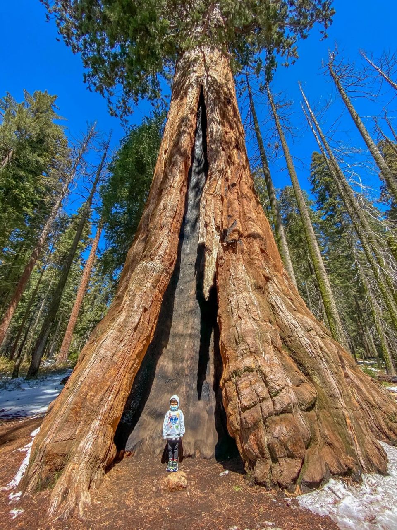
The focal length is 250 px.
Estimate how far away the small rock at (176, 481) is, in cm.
298.6
